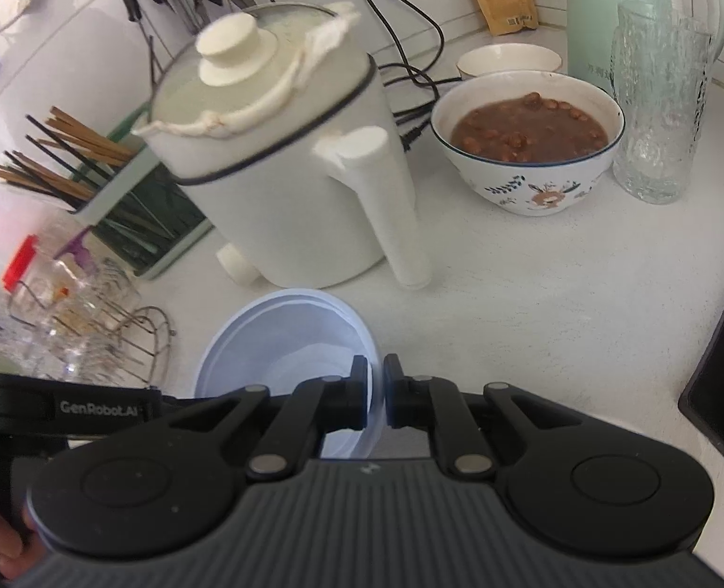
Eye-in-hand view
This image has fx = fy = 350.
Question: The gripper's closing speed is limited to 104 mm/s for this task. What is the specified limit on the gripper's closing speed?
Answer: 104 mm/s

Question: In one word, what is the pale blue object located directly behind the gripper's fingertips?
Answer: Bowl

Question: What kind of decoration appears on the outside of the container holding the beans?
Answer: A floral pattern

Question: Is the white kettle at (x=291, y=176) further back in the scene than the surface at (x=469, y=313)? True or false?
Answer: false

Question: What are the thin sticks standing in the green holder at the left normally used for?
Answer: Picking up food

